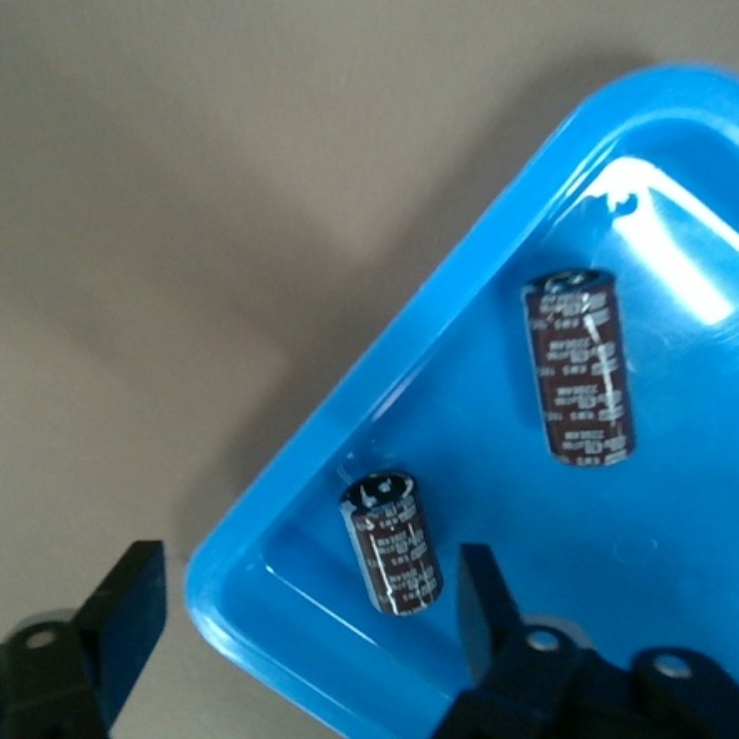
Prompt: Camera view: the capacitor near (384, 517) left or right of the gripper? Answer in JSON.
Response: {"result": "right"}

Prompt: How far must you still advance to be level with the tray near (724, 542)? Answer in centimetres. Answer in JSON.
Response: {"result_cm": 8.0}

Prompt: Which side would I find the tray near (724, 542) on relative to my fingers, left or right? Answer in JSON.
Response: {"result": "right"}

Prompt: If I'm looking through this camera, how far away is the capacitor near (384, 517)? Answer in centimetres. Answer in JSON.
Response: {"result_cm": 22.8}

